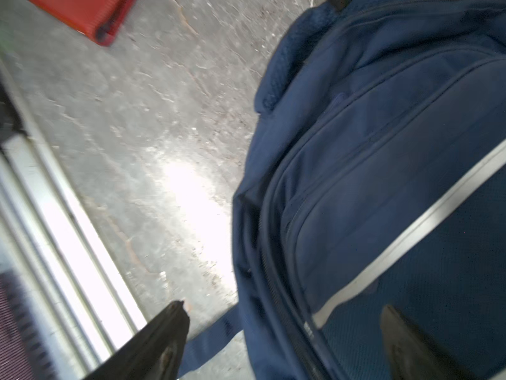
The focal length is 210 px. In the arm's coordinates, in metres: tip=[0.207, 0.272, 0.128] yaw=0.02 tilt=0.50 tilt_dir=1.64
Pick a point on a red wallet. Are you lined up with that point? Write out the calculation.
Red wallet: pixel (95, 17)
Going straight down, the gripper lands at: (285, 247)
Error right in the picture ≈ -0.181 m
Error up in the picture ≈ 0.210 m
Picture right, in the arm's axes = (cos(yaw), sin(yaw)) = (cos(0.02), sin(0.02)) = (1.000, 0.020)
Picture up, in the arm's axes = (-sin(yaw), cos(yaw)) = (-0.020, 1.000)
Move = error right × picture right + error up × picture up = -0.181 × (1.000, 0.020) + 0.210 × (-0.020, 1.000) = (-0.185, 0.206) m
Goal = tip + move = (0.207, 0.272) + (-0.185, 0.206) = (0.022, 0.478) m
Distance to move = √((-0.185)² + 0.206²) = 0.277 m
Lined up (within 0.02 m)? 0.277 ≥ 0.02, so no
